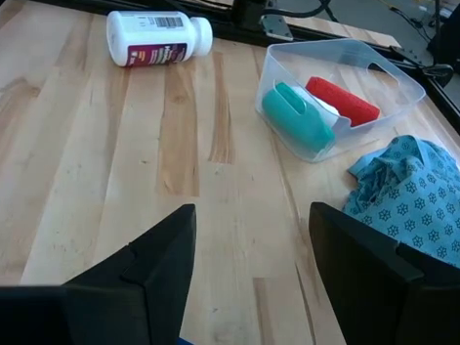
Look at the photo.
- Provide the 3D position vector of the white pill bottle in the camera's frame, axes x right, y down, z forward, in cm.
= (-9.4, -16.3, 39.7)
